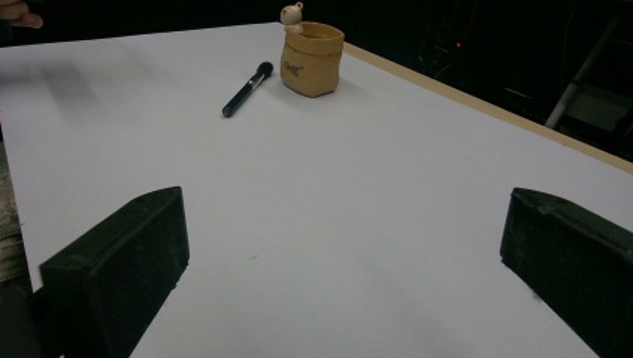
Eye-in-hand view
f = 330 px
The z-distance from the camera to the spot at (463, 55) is 71 in.
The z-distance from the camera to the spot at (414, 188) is 12 in.
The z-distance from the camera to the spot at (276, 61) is 21 in.
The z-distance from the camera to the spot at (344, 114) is 16 in.
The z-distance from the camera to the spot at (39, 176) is 11 in.
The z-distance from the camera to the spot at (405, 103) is 17 in.
